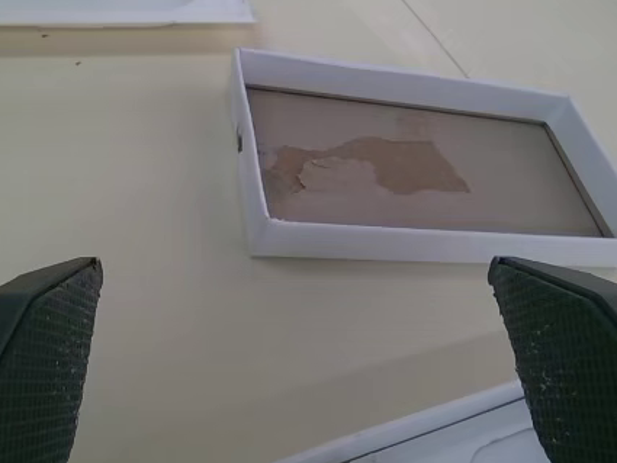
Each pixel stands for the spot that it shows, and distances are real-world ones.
the point at (278, 394) to the point at (562, 209) straight line ... 17.3 cm.
closer to viewer the point at (278, 394) vs the point at (227, 174) ... The point at (278, 394).
camera range to the point at (562, 209) ... 27.8 cm.
